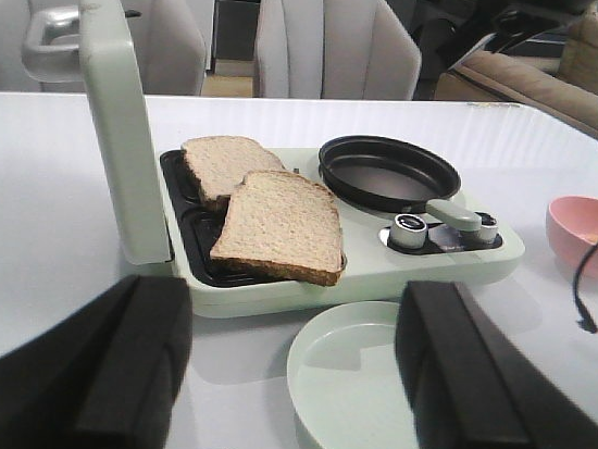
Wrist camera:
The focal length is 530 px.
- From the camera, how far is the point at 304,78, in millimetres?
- 1439 mm
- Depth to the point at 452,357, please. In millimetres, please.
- 91 mm
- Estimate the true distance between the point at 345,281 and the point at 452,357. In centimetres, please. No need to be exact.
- 37 cm
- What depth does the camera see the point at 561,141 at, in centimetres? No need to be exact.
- 100 cm
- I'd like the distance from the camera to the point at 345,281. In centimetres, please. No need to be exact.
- 46 cm
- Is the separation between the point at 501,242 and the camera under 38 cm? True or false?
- False
